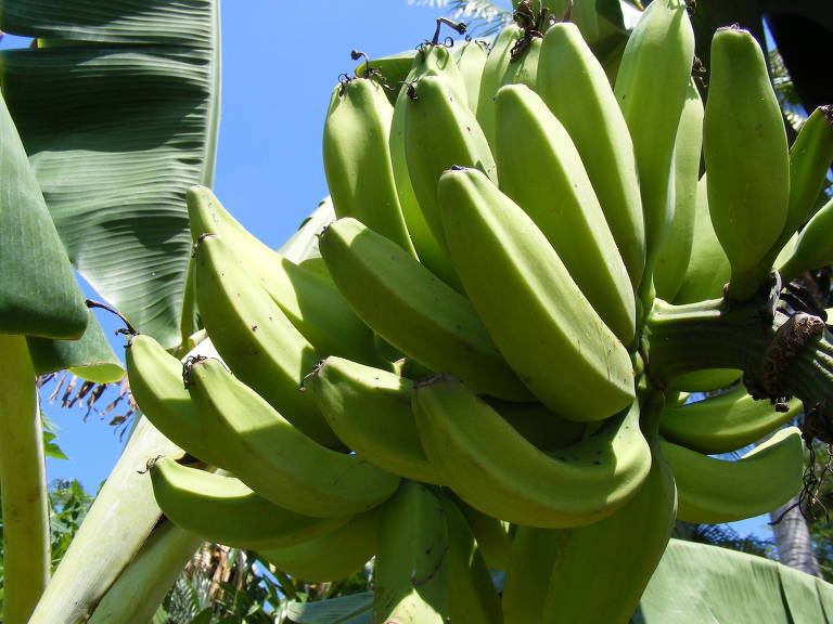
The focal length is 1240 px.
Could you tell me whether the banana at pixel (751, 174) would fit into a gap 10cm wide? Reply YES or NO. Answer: YES.
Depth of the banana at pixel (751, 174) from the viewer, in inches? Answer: 29.0in.
